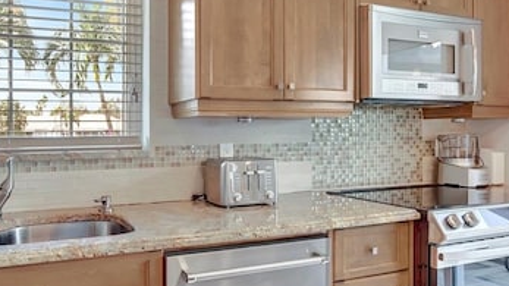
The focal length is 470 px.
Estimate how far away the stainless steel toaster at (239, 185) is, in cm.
205.7
